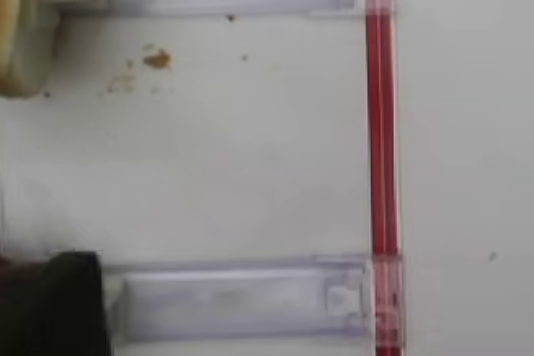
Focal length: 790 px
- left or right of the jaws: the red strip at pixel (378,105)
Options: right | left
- right
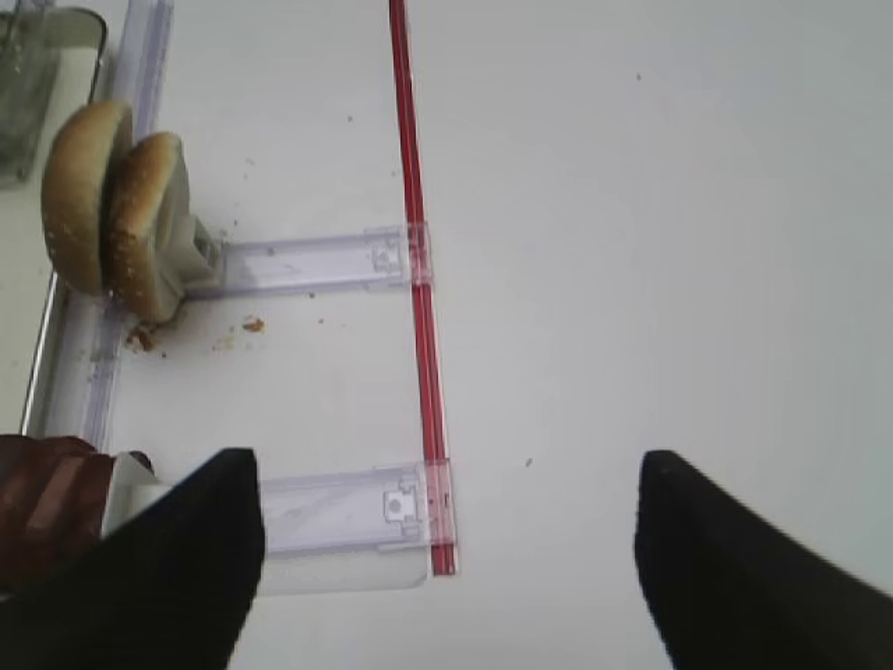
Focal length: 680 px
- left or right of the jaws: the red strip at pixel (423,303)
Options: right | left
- left
